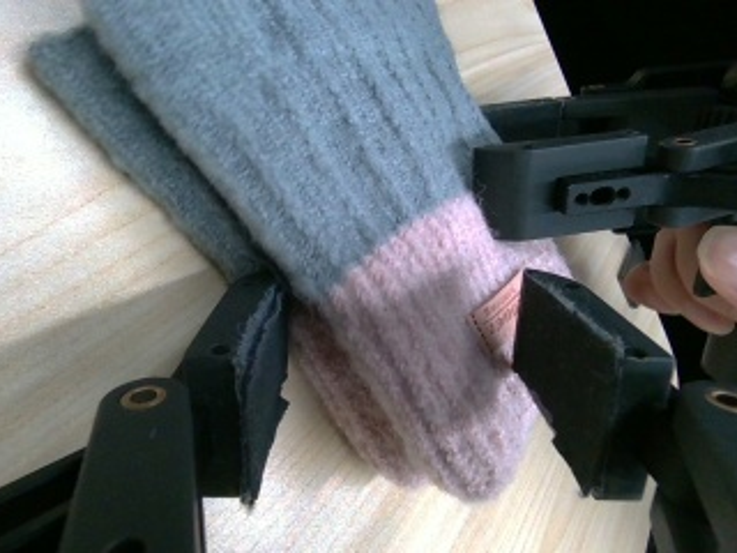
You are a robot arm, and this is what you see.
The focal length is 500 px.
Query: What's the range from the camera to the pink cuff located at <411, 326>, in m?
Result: 0.113 m
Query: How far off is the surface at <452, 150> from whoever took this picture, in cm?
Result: 12.9 cm
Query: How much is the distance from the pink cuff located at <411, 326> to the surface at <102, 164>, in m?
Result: 0.070 m
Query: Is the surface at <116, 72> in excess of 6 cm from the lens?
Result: yes
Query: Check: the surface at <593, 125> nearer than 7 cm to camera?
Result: no
